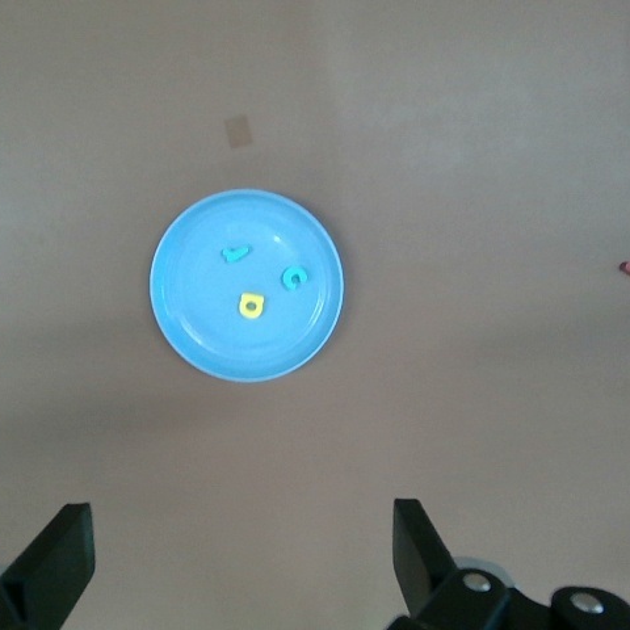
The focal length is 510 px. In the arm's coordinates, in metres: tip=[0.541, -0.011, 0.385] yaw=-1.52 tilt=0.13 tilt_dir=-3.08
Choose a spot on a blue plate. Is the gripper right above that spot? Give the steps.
Blue plate: at (196, 315)
Spot straight below the gripper: (268, 302)
Offset right in the image ≈ -0.077 m
Offset up in the image ≈ -0.013 m
Image right, in the arm's axes = (cos(yaw), sin(yaw)) = (cos(-1.52), sin(-1.52)) = (0.051, -0.999)
Image up, in the arm's axes = (-sin(yaw), cos(yaw)) = (0.999, 0.051)
Move = offset right × image right + offset up × image up = -0.077 × (0.051, -0.999) + (-0.013) × (0.999, 0.051) = (-0.017, 0.076) m
New position = tip + move = (0.541, -0.011) + (-0.017, 0.076) = (0.524, 0.065) m
Length of the move = √((-0.017)² + 0.076²) = 0.078 m
Lined up (within 0.02 m)? 0.078 ≥ 0.02, so no
